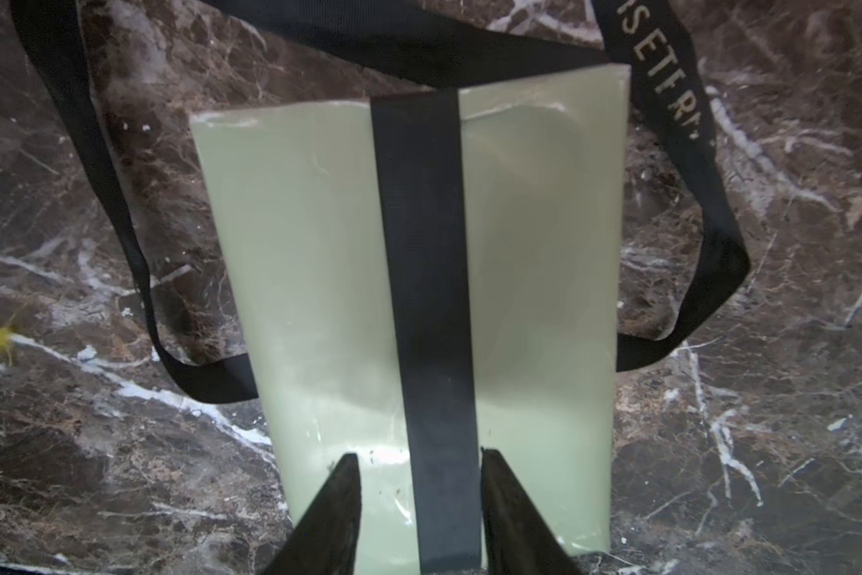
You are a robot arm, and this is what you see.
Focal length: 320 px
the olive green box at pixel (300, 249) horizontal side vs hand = Left
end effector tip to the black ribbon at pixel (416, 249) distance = 61mm
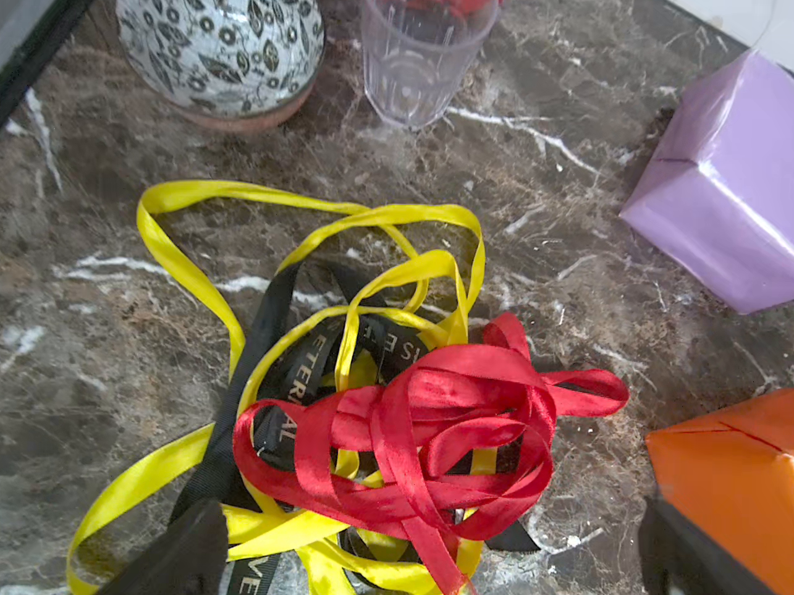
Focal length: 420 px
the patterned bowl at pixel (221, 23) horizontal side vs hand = Left
